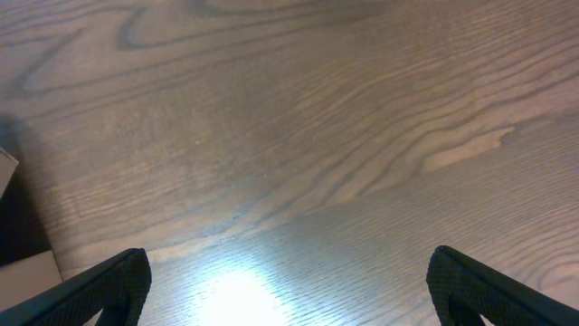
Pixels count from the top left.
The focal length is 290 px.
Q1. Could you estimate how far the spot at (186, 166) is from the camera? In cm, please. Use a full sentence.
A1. In camera coordinates, the spot at (186, 166) has a depth of 33.9 cm.

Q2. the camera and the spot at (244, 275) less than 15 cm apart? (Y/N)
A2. N.

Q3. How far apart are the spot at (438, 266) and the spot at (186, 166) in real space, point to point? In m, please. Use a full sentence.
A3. A straight line from the spot at (438, 266) to the spot at (186, 166) would be 0.299 m long.

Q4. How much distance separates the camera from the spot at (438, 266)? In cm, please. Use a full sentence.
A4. The depth of the spot at (438, 266) is 8.9 cm.

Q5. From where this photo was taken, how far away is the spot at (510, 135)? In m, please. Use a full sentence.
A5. The spot at (510, 135) has a depth from the camera of 0.342 m.

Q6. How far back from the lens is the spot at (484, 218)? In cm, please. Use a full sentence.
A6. The distance between the lens and the spot at (484, 218) is 34.4 cm.

